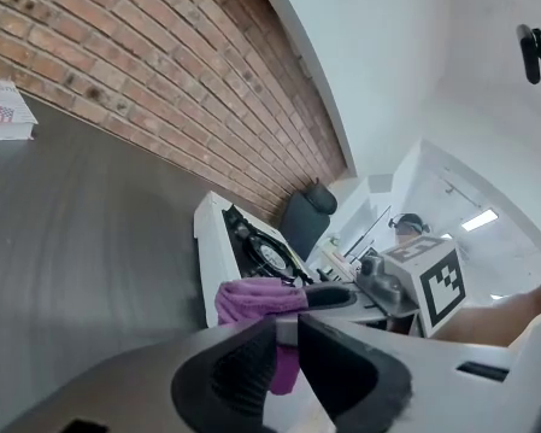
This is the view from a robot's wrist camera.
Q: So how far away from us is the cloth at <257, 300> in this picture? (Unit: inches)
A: 5.6
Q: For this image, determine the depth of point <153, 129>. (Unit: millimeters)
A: 552
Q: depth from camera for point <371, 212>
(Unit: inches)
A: 90.0
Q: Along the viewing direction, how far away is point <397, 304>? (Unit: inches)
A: 4.7
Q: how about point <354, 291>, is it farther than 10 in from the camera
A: No
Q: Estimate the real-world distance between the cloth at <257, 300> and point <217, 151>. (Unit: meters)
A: 0.742
